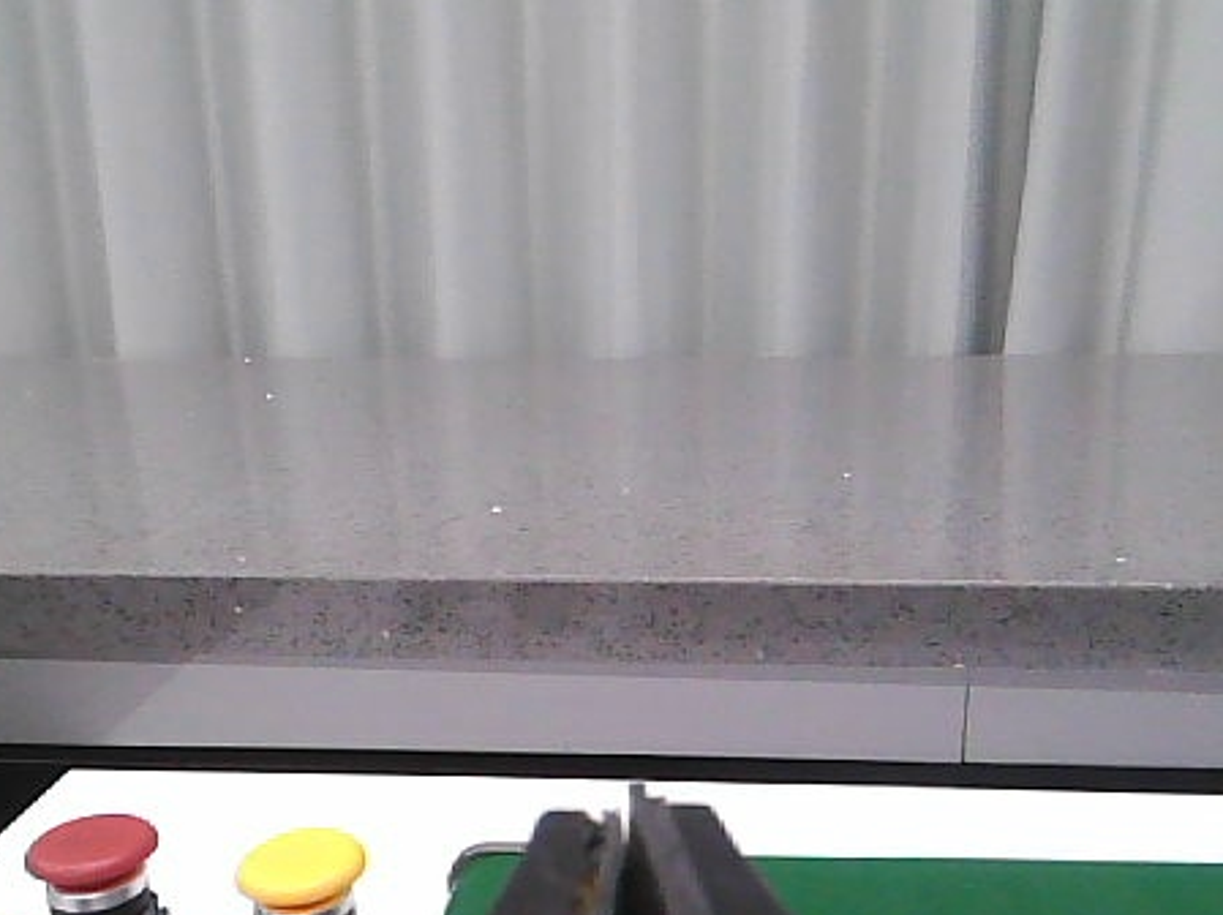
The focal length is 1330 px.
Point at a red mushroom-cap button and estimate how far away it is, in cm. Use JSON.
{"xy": [91, 853], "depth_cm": 40.6}
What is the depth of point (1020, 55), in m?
1.05
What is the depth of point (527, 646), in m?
0.59
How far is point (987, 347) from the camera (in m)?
1.14
